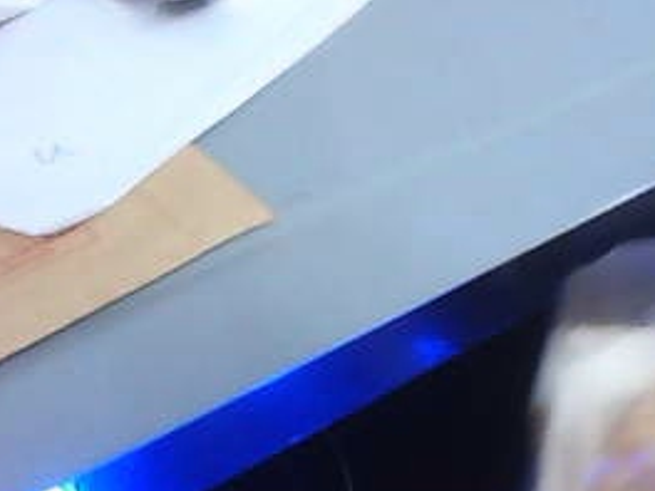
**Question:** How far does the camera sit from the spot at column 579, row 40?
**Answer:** 29.4cm

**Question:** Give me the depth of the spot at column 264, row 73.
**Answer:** 29.0cm

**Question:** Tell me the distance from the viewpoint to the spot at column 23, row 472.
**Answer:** 20.4cm

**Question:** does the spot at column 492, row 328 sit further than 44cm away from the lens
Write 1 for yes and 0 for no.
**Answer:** 0

